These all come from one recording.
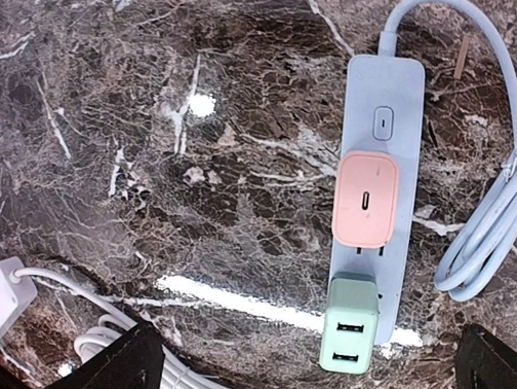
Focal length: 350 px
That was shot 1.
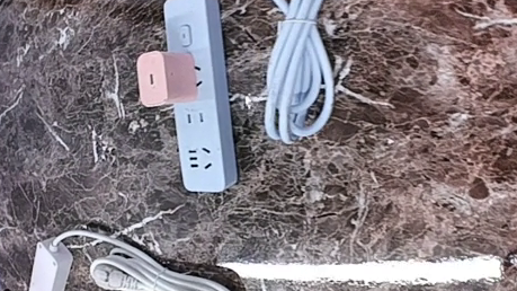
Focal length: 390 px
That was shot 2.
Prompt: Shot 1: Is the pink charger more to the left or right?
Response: right

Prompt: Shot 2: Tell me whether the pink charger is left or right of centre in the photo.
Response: left

